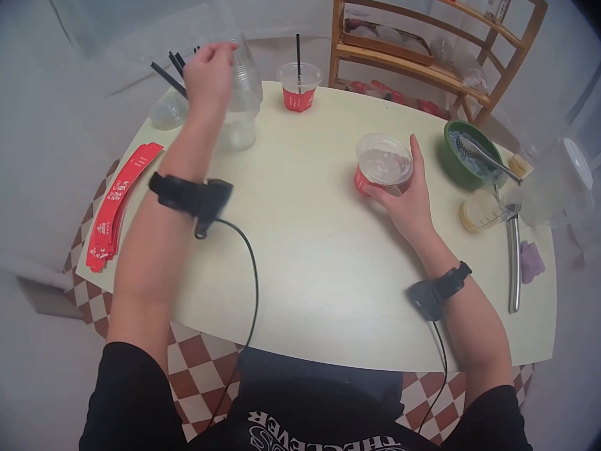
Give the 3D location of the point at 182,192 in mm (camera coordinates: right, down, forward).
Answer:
(-136, -39, 256)

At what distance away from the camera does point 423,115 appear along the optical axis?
51.0 centimetres

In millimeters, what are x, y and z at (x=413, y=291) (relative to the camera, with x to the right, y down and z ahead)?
(186, 105, 352)

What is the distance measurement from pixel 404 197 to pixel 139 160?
535mm

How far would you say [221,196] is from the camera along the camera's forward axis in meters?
0.283

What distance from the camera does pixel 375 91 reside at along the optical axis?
2.981ft

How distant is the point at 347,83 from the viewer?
3.233ft

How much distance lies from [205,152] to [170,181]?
0.188 feet

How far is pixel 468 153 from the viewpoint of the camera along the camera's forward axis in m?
0.419

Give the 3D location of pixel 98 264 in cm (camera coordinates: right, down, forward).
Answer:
(-40.3, 7.4, 35.6)

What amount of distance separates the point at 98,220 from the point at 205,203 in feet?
1.030

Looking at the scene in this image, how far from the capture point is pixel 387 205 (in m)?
0.366

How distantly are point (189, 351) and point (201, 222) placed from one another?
2.997ft

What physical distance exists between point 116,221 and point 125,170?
0.128 m

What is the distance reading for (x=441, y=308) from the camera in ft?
1.046

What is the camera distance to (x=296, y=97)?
46.6 centimetres

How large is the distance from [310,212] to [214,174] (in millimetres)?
198

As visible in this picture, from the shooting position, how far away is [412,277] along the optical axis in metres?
0.369
